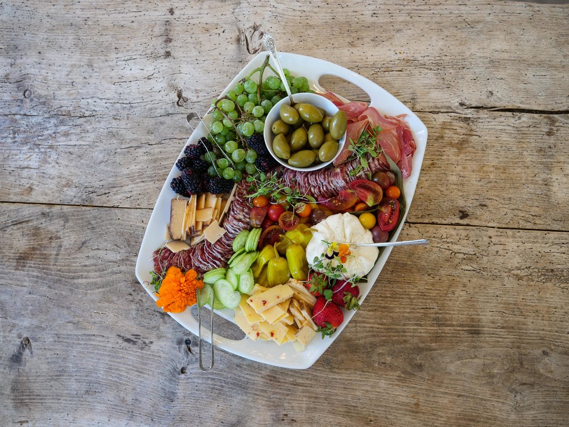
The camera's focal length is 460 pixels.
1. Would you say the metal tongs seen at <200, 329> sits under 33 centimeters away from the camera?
No
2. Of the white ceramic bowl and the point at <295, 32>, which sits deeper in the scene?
Farther: the point at <295, 32>
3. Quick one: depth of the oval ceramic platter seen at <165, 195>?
It's 60.1 centimeters away.
